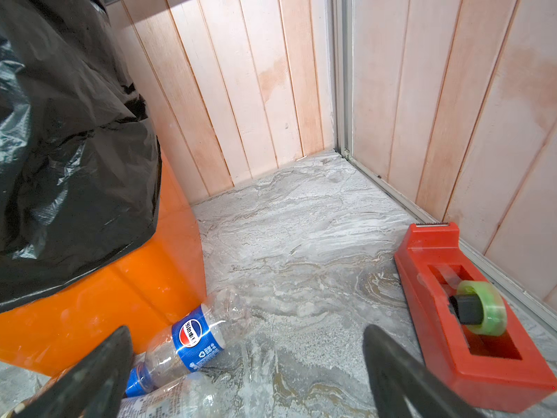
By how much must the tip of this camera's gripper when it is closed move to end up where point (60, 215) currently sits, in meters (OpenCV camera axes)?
(-0.147, -0.044, 0.058)

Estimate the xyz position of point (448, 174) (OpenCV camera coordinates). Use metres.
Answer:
(0.248, -0.049, 0.387)

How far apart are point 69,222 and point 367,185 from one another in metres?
0.439

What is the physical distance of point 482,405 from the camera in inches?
8.72

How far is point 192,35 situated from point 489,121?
0.452m

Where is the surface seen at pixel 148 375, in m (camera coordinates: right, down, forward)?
(-0.145, 0.174, 0.242)

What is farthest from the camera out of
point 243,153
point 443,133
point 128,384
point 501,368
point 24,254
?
point 243,153

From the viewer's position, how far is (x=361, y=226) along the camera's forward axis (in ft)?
1.282

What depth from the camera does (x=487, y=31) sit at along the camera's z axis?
279 mm

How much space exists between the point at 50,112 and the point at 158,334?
241 millimetres

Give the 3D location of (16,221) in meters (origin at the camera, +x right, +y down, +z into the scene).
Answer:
(-0.184, 0.008, 0.138)

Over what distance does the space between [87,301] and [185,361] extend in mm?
119

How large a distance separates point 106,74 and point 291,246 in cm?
32.3

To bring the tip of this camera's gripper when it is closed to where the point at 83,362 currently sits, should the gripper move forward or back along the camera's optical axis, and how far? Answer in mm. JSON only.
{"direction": "back", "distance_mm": 28}

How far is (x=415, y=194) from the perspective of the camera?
1.524 ft

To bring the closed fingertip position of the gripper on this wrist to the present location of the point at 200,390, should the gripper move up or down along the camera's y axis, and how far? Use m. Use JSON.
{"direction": "down", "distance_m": 0.115}

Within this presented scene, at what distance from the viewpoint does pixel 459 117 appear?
1.121 ft

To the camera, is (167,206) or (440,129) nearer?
(167,206)

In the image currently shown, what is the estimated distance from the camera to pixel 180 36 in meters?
0.388

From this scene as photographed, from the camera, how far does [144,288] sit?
9.42 inches

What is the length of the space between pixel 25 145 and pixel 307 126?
1.693ft

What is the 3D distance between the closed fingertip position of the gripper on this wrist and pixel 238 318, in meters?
0.234

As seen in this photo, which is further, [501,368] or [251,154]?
[251,154]

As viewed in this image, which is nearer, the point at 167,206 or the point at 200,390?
the point at 200,390

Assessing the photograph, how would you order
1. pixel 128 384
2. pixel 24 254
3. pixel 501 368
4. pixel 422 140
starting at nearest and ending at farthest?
1. pixel 24 254
2. pixel 501 368
3. pixel 128 384
4. pixel 422 140

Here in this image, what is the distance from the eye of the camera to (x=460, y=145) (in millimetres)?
355

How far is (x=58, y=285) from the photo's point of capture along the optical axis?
183 millimetres
